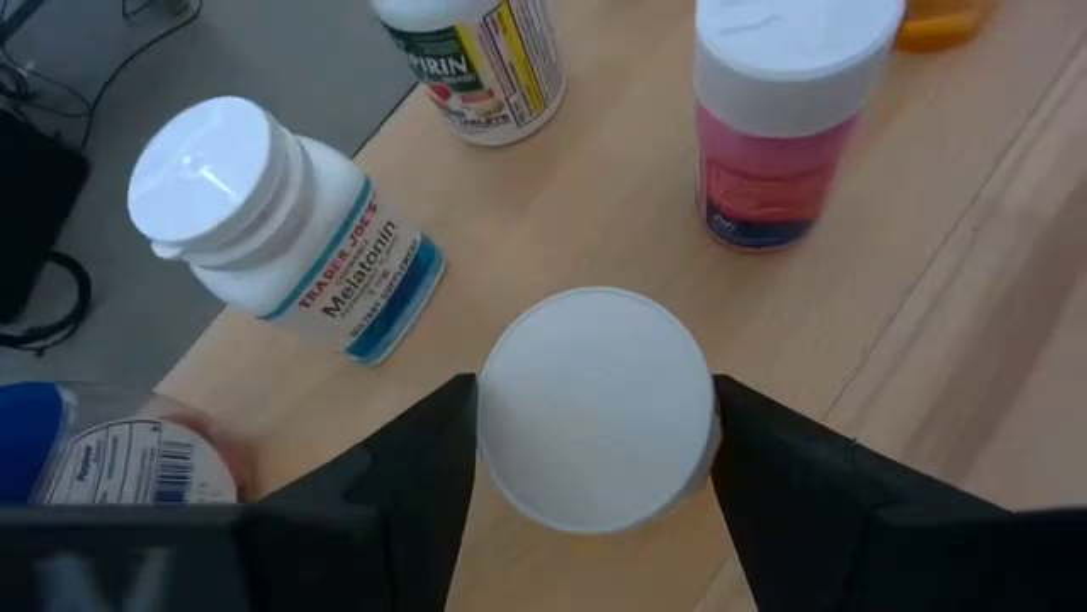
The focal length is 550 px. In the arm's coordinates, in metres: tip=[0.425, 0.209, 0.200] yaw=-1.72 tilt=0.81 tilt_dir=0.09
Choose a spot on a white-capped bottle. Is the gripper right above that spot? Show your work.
White-capped bottle: pixel (593, 408)
Going straight down, the gripper lands at: (597, 406)
Offset right in the image ≈ 0.001 m
Offset up in the image ≈ -0.004 m
Image right, in the arm's axes = (cos(yaw), sin(yaw)) = (cos(-1.72), sin(-1.72)) = (-0.149, -0.989)
Image up, in the arm's axes = (-sin(yaw), cos(yaw)) = (0.989, -0.149)
Move = offset right * image right + offset up * image up = 0.001 * (-0.149, -0.989) + (-0.004) * (0.989, -0.149) = (-0.004, 0.000) m
Target = tip + move = (0.425, 0.209) + (-0.004, 0.000) = (0.421, 0.209) m
Distance to move = sqrt((-0.004)^2 + 0.000^2) = 0.004 m
Lined up (within 0.02 m)? 0.004 < 0.02, so yes
